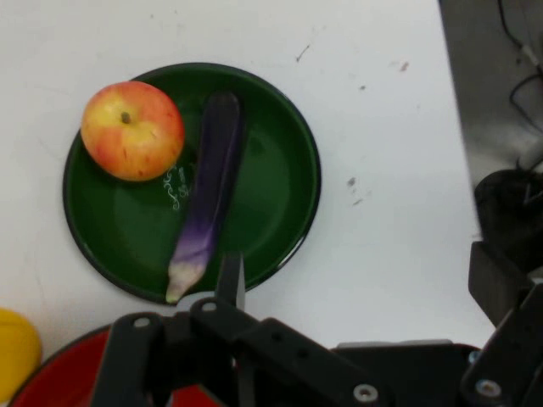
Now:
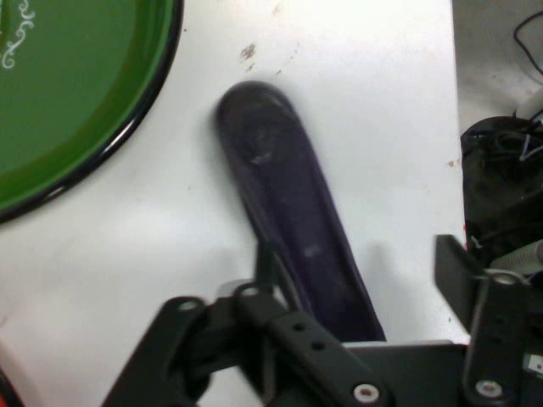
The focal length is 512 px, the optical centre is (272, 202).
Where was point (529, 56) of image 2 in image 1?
[524, 113]
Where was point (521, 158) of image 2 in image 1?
[525, 202]
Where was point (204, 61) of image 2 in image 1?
[328, 189]
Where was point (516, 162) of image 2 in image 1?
[522, 205]
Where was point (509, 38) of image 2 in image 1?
[507, 100]
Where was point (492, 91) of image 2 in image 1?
[497, 144]
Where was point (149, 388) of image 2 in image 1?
on the gripper
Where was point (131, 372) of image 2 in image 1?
on the gripper
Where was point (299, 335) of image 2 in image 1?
on the gripper
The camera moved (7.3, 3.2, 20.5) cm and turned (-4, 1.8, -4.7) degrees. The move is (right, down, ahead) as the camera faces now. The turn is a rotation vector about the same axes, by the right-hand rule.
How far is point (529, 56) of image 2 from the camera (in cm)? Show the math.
Match in image 1: (524, 113)
Lens distortion: small
With the camera's turn undone = (524, 113) rotated by (4, -1.8, 4.7) degrees = (515, 98)
Shift in y = 98 − 56 = 42 px
Pixels from centre = 98 − 202 = -104 px
Depth = (focal length × move down − pixels from centre × move ahead) / shift = (512 × 3.2 − (-104) × 20.5) / 42 = (1638.4 − (-2132)) / 42 = 3770.4 / 42 = 89.8 cm
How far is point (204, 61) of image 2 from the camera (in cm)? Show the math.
Match in image 1: (328, 189)
Lens distortion: small
With the camera's turn undone = (328, 189) rotated by (4, -1.8, 4.7) degrees = (314, 157)
Shift in x = 314 − 204 = 110 px
Pixels from centre = 314 − 272 = 42 px
Depth = (focal length × move right − pixels from centre × move ahead) / shift = (512 × 7.3 − 42 × 20.5) / 110 = (3737.6 − 861) / 110 = 2876.6 / 110 = 26.2 cm
